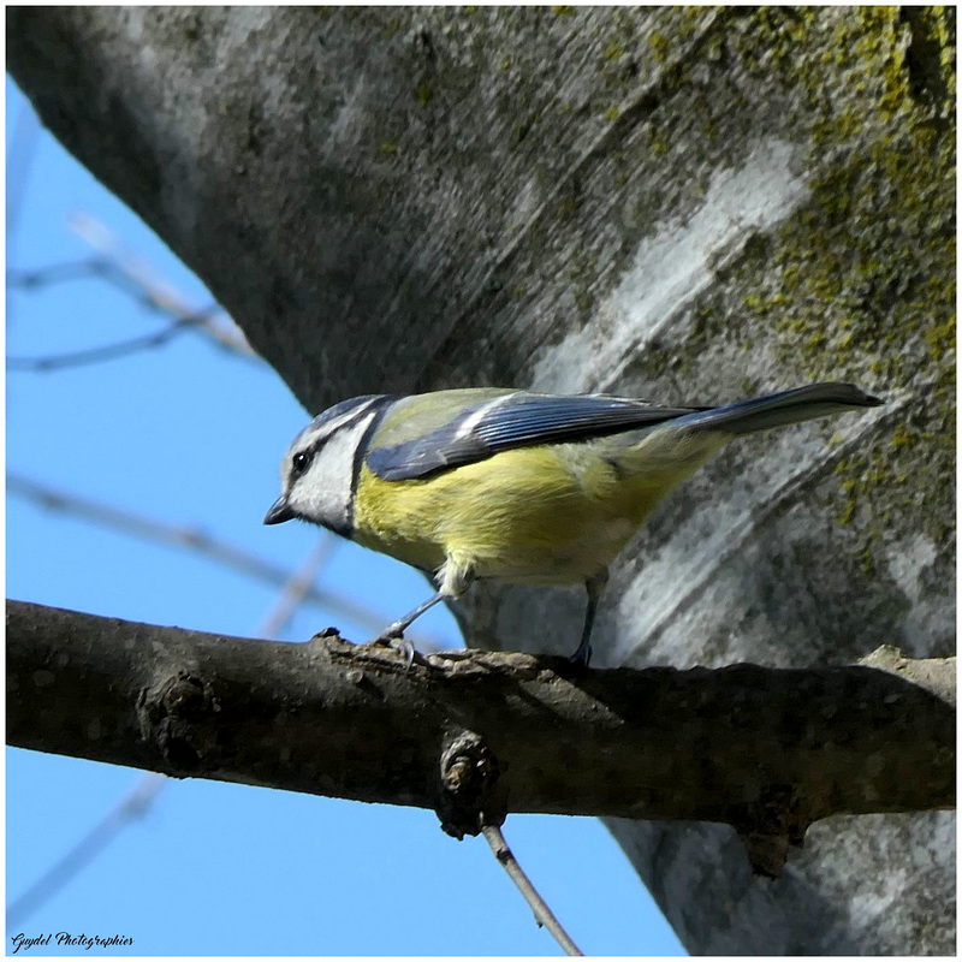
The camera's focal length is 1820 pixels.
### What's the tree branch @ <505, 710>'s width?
About 2.7 cm

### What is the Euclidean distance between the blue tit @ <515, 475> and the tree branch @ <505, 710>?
About 7.5 cm

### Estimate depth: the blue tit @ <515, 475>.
About 34.9 cm

